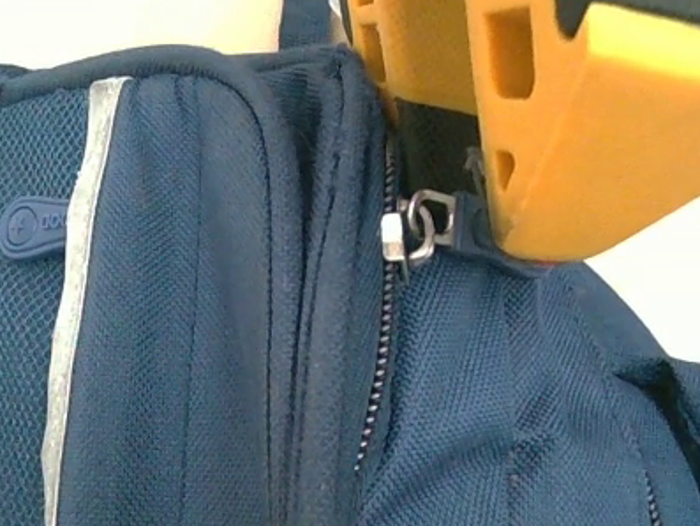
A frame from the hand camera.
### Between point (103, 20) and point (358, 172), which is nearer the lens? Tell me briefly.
Closer: point (358, 172)

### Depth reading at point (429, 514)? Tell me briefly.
Around 9.8 centimetres.

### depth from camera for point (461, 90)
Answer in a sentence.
I'd estimate 11.9 centimetres.

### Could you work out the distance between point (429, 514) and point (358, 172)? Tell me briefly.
Straight line: 5.2 centimetres.

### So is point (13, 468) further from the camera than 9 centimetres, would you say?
Yes.

